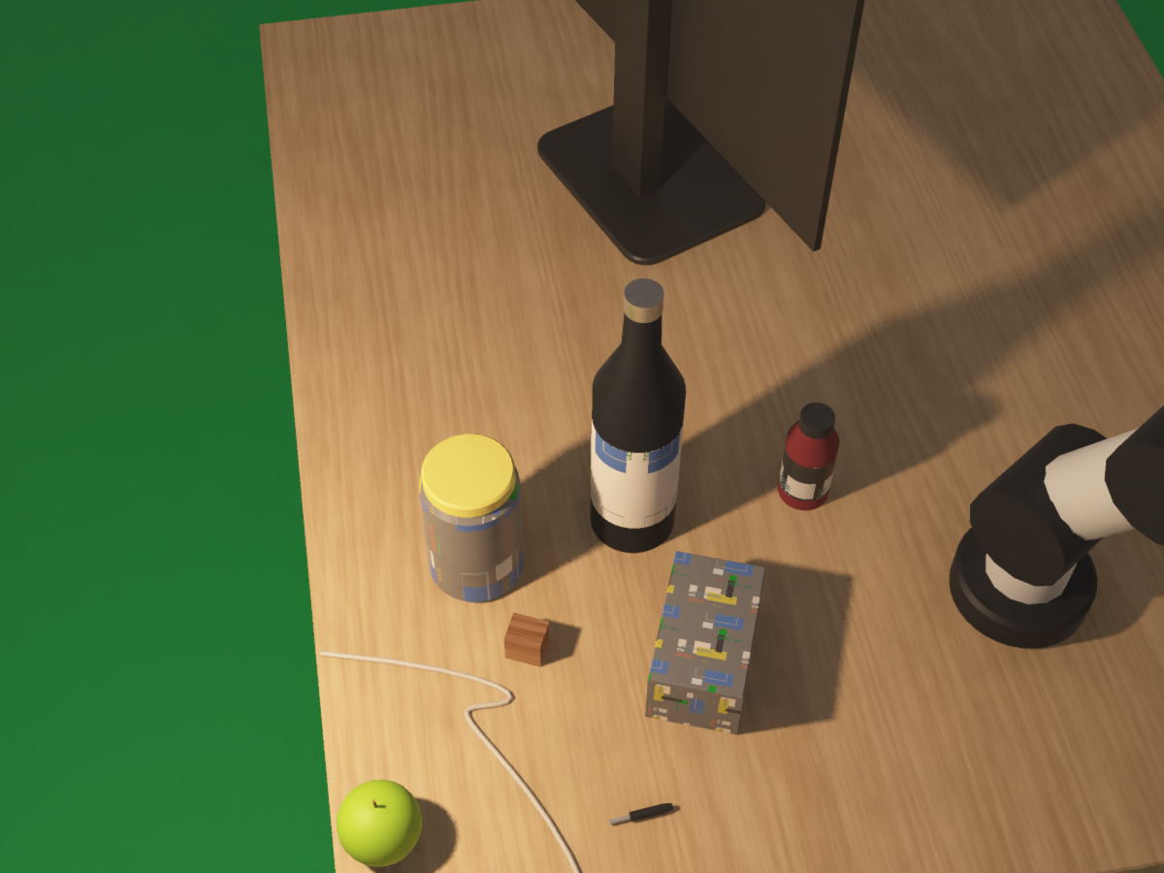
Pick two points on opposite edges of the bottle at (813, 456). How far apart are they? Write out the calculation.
True span ~ 4.5 cm
Edge pixels: (783, 451), (835, 461)
Apparent span = sqrt((835 - 783)**2 + (461 - 451)**2) = 53 px
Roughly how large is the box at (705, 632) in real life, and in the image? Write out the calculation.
True span ~ 13.9 cm
Edge pixels: (689, 725), (719, 558)
Apparent span = sqrt((719 - 689)**2 + (725 - 558)**2) = 170 px
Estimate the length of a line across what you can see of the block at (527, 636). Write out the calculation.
True span ~ 4.0 cm
Edge pixels: (521, 662), (532, 616)
Apparent span = sqrt((532 - 521)**2 + (662 - 616)**2) = 47 px
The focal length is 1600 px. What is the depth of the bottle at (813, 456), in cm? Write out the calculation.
Depth = focal length * true span / apparent span = 1600 * 4.5 / 53 = 135.8 cm
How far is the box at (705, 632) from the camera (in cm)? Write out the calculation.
Depth = focal length * true span / apparent span = 1600 * 13.9 / 170 = 130.8 cm
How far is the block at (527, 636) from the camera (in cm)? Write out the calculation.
Depth = focal length * true span / apparent span = 1600 * 4.0 / 47 = 136.2 cm
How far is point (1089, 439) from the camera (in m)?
1.274
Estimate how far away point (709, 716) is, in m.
1.296
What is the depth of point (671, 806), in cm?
126.7
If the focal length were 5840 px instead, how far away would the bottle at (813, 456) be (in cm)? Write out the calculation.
Depth = focal length * true span / apparent span = 5840 * 4.5 / 53 = 495.8 cm
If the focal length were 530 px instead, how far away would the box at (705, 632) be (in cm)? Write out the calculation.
Depth = focal length * true span / apparent span = 530 * 13.9 / 170 = 43.3 cm
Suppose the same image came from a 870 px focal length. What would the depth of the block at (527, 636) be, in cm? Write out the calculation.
Depth = focal length * true span / apparent span = 870 * 4.0 / 47 = 74.0 cm
